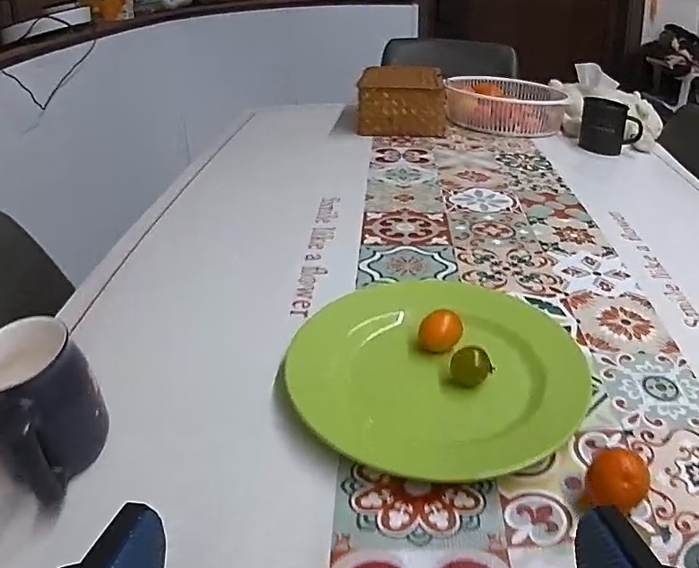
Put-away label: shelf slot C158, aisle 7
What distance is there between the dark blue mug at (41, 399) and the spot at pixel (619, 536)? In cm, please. 31.2cm
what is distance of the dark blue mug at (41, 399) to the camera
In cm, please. 28.9cm
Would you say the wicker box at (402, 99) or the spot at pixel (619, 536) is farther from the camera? the wicker box at (402, 99)
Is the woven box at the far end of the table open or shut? The woven box looks shut.
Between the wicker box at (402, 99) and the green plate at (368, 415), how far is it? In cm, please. 71.7cm
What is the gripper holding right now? Nothing
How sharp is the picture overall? Slightly soft and grainy
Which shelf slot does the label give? C158
